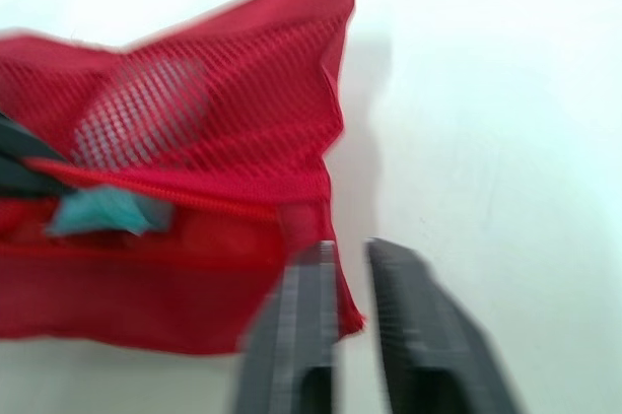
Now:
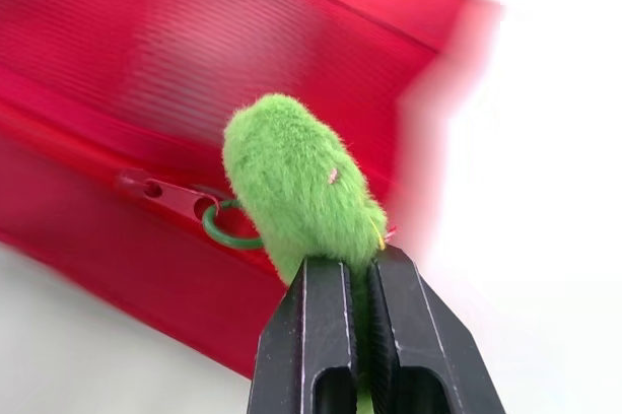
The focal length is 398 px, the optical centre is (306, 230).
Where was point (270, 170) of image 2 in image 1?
moved
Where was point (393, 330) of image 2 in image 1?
on the gripper
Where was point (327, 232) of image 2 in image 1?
moved
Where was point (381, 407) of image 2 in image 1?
on the gripper
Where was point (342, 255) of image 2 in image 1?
moved
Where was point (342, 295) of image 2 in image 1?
on the gripper
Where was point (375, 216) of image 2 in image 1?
moved
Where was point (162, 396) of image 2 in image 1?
out of view
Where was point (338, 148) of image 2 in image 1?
moved
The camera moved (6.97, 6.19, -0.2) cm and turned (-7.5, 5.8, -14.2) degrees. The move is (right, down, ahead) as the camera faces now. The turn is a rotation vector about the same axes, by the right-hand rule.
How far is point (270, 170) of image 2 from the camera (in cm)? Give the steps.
Match in image 1: it moved, so can't triangulate
Depth by eye ≈ 8.3 cm
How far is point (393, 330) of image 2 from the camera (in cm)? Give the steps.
Match in image 1: it moves with the camera, so can't triangulate
Depth by eye ≈ 6.2 cm
